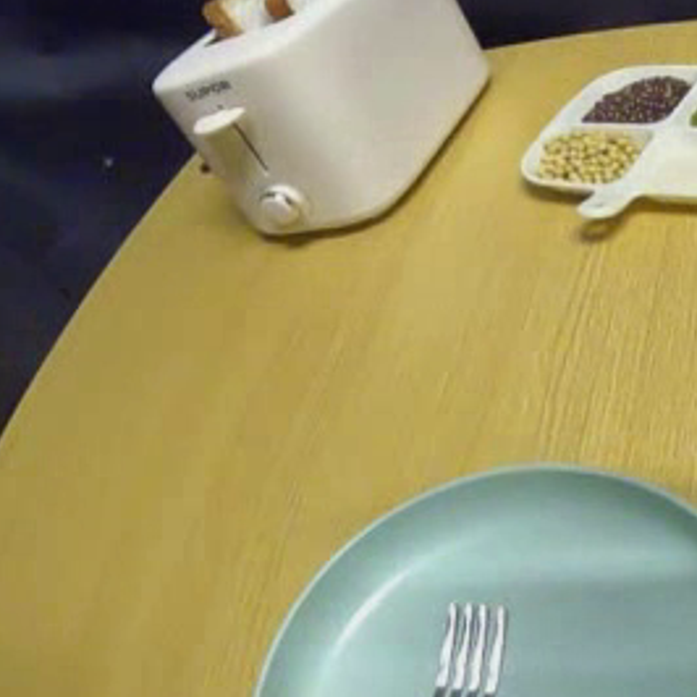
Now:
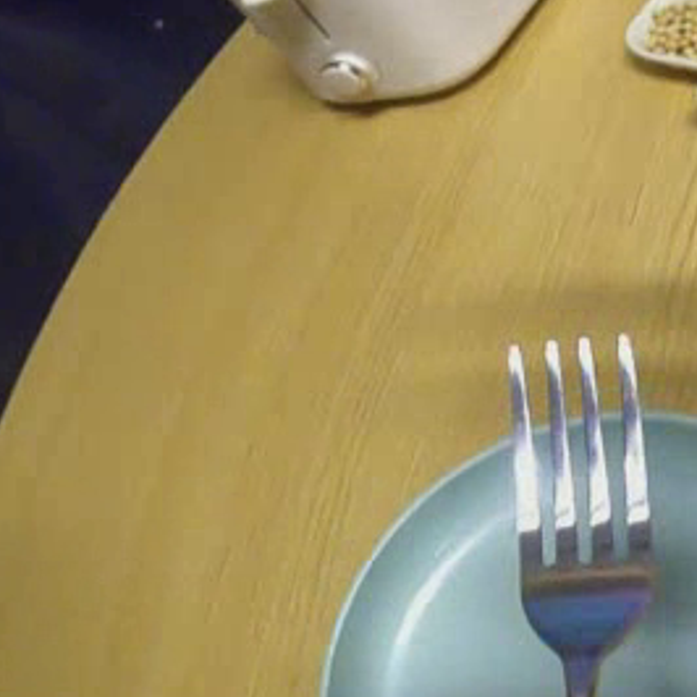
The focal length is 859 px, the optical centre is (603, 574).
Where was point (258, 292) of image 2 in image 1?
[199, 399]
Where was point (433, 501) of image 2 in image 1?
[350, 554]
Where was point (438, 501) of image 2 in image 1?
[355, 554]
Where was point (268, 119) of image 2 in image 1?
[211, 249]
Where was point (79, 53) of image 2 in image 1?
[37, 187]
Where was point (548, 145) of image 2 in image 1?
[452, 265]
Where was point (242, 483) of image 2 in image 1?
[182, 561]
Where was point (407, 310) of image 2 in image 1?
[330, 408]
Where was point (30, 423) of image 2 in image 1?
out of view
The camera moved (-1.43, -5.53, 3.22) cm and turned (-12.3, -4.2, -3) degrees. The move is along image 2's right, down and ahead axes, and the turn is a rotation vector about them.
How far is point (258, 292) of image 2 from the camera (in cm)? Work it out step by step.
Match in image 1: (199, 399)
Lens distortion: too large to triangulate
Depth by eye ≈ 40.2 cm
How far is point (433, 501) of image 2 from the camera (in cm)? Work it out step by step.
Match in image 1: (350, 554)
Lens distortion: too large to triangulate
Depth by eye ≈ 29.4 cm
